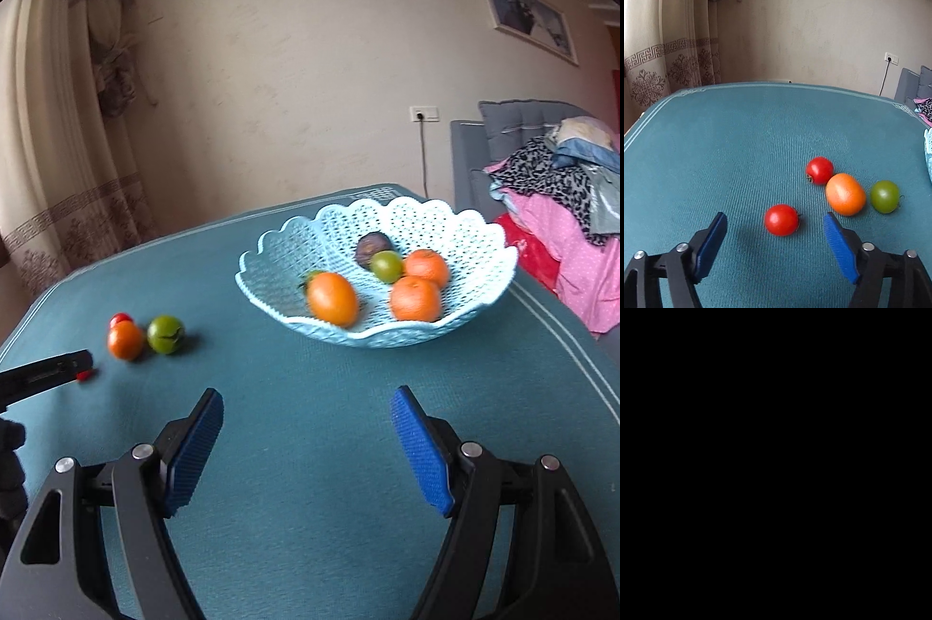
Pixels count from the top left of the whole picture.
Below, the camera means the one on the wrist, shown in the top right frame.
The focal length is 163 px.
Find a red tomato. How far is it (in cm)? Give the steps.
Location: (781, 220)
Opposite edges: (763, 220), (799, 220)
Apparent size = 799 - 763 = 36 px
Physical size: about 2.8 cm
Depth = focal length * physical size / apparent size = 163 * 2.8 / 36 = 12.7 cm
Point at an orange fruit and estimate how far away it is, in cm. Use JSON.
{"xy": [845, 194], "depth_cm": 13.0}
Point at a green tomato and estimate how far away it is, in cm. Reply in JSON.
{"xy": [884, 196], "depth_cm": 13.0}
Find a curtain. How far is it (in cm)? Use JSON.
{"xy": [675, 61], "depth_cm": 44.9}
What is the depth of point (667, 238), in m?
0.118
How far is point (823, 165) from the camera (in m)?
0.155
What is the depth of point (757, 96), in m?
0.311
